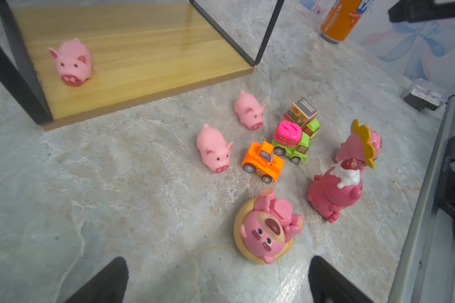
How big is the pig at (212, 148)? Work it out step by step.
Real size ≈ 4.2 cm
Opposite edges: (197, 137), (229, 161)
Apparent size = √((229 - 197)² + (161 - 137)²) = 40 px
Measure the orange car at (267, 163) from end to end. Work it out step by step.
Real size ≈ 4.1 cm
Opposite edges: (247, 151), (281, 171)
Apparent size = √((281 - 247)² + (171 - 151)²) = 39 px
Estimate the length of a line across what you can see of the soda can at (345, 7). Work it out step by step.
Real size ≈ 6.3 cm
Opposite edges: (335, 1), (360, 17)
Apparent size = √((360 - 335)² + (17 - 1)²) = 30 px
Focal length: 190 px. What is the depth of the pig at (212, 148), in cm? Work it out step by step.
Depth = focal length × real size / apparent size = 190 × 4.2 / 40 = 19.9 cm
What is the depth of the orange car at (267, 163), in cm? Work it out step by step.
Depth = focal length × real size / apparent size = 190 × 4.1 / 39 = 20.0 cm
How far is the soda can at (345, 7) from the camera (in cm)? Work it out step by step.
Depth = focal length × real size / apparent size = 190 × 6.3 / 30 = 39.9 cm
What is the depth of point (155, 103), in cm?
23.8
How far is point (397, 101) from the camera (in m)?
0.391
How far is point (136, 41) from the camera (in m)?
0.272
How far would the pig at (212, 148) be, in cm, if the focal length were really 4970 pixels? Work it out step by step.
Depth = focal length × real size / apparent size = 4970 × 4.2 / 40 = 521.9 cm
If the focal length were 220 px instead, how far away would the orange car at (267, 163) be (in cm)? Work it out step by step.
Depth = focal length × real size / apparent size = 220 × 4.1 / 39 = 23.1 cm
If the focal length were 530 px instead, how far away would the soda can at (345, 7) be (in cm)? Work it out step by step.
Depth = focal length × real size / apparent size = 530 × 6.3 / 30 = 111.3 cm
